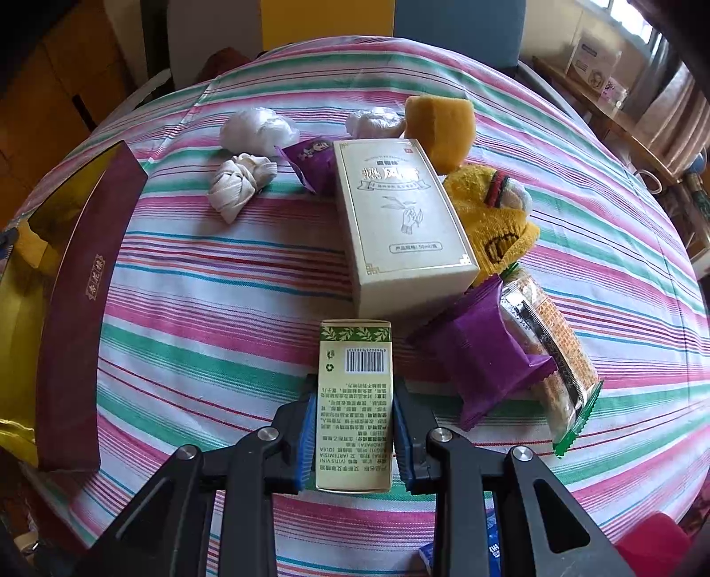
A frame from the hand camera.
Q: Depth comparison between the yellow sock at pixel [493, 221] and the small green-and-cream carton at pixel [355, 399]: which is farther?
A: Probably the yellow sock.
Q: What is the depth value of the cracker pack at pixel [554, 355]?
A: Roughly 11.2 cm from the viewpoint.
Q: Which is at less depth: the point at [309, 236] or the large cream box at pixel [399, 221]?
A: It's the large cream box at pixel [399, 221].
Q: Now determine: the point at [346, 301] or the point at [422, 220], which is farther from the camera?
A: The point at [346, 301], it's more distant.
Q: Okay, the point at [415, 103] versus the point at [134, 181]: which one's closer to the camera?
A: Looks like the point at [415, 103].
